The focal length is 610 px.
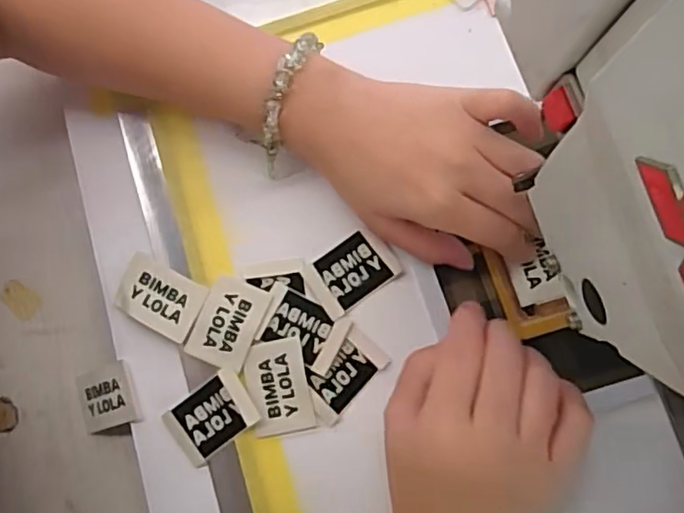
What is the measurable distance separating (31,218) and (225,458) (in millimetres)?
193

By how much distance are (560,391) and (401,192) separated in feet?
0.377

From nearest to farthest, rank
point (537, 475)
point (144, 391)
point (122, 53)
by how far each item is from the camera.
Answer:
point (537, 475)
point (122, 53)
point (144, 391)

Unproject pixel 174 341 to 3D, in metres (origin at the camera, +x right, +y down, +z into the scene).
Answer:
(-0.094, 0.047, 0.334)

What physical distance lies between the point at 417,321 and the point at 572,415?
0.092m

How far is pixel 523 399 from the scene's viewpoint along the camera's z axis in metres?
0.273

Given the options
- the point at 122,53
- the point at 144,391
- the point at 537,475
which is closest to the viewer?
the point at 537,475

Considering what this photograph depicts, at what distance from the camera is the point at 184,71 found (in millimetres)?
303

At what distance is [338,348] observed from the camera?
13.26 inches

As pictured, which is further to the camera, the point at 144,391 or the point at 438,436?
the point at 144,391

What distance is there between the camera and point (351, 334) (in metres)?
0.338

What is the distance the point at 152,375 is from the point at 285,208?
0.121m

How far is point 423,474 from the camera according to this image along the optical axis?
27.3 centimetres

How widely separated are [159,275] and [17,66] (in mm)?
180

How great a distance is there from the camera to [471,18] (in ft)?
1.181

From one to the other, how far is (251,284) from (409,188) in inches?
4.21

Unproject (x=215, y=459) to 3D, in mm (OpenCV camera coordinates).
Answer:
(-70, 111, 331)

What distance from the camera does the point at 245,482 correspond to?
1.085 ft

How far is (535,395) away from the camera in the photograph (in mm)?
274

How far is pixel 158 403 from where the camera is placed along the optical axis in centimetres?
33.3

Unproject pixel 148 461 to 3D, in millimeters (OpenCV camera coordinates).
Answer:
(-108, 114, 336)

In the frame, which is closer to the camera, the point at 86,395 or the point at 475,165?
the point at 475,165

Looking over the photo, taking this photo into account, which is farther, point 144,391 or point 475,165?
point 144,391
